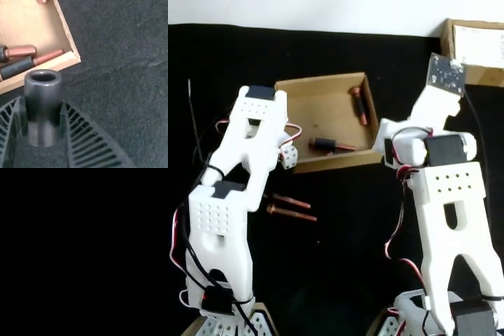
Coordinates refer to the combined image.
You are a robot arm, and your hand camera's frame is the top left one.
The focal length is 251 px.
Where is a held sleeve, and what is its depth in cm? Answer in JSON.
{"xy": [42, 123], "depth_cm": 12.7}
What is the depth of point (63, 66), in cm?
23.8
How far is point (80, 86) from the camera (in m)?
0.25
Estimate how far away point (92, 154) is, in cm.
9.3
